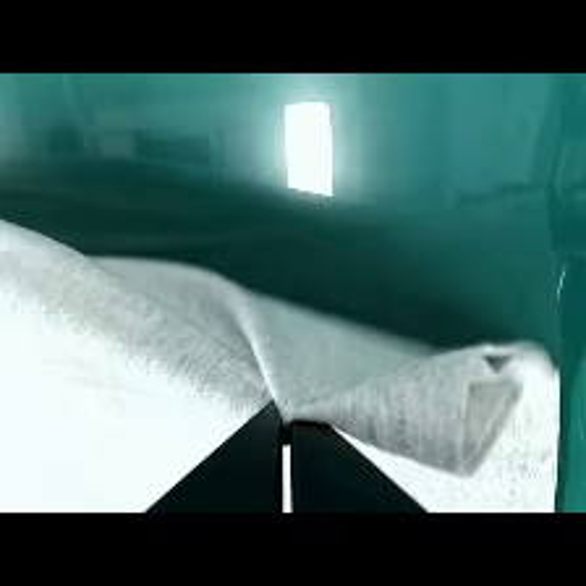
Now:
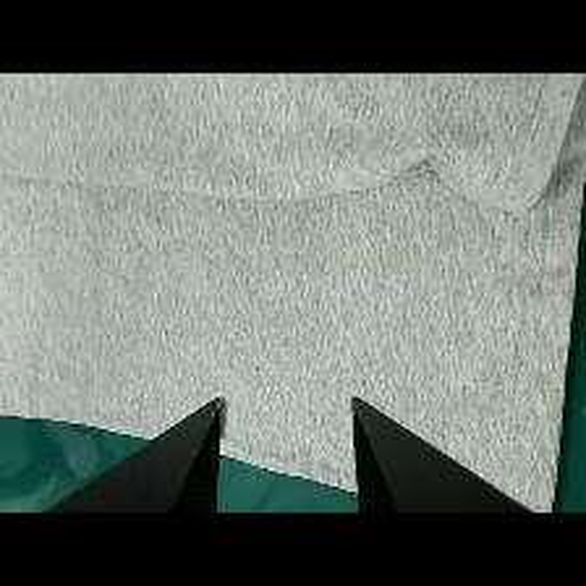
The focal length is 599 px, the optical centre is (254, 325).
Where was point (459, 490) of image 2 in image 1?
on the gripper
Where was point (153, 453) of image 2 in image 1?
on the gripper
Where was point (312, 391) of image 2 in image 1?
hidden
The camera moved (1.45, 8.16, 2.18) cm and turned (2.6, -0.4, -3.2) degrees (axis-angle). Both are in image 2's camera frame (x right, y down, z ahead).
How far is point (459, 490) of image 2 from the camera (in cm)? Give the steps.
Same point in image 1: it moves with the camera, so can't triangulate
Estimated depth ≈ 10.9 cm
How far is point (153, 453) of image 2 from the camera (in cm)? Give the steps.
Same point in image 1: it moves with the camera, so can't triangulate
Estimated depth ≈ 12.9 cm
